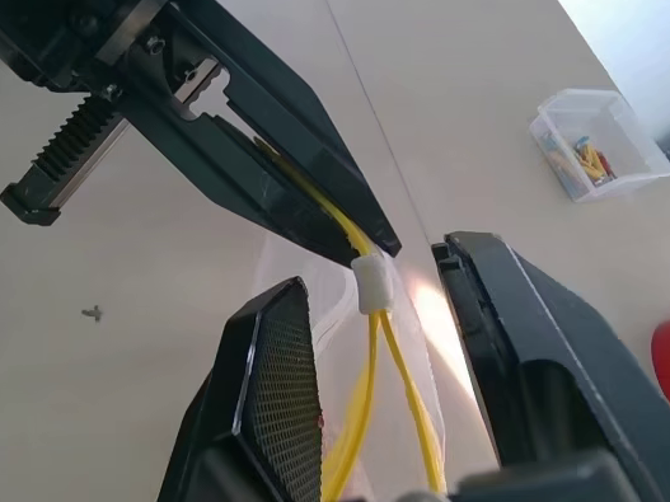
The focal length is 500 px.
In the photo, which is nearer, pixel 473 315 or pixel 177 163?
pixel 473 315

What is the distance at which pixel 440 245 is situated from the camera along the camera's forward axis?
88 millimetres

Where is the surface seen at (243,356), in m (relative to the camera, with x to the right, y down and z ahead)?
(-0.014, 0.016, 0.074)

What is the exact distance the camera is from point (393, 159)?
0.385 meters

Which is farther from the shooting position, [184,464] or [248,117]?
[248,117]

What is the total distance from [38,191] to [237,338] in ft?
0.301

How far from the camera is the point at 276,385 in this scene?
77 millimetres

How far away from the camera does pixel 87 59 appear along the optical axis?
0.103m

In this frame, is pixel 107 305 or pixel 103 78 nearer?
pixel 103 78

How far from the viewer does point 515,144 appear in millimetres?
487

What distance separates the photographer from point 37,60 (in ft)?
0.329

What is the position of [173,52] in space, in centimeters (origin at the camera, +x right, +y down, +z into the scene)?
(-3.8, -4.7, 11.5)

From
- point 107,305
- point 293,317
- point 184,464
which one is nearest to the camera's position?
point 184,464

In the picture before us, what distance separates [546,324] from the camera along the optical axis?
0.063 meters

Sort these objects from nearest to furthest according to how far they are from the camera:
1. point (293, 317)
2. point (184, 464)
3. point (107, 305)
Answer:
point (184, 464) < point (293, 317) < point (107, 305)

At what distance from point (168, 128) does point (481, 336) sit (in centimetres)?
8.7

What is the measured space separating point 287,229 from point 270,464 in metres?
0.059

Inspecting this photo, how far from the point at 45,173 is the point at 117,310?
0.112m

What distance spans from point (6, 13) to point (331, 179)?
0.074 metres

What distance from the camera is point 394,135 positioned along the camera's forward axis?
1.318ft

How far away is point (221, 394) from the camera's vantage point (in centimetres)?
6.9

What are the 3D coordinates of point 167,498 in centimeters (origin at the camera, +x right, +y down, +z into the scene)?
(-2.1, 3.1, 6.3)
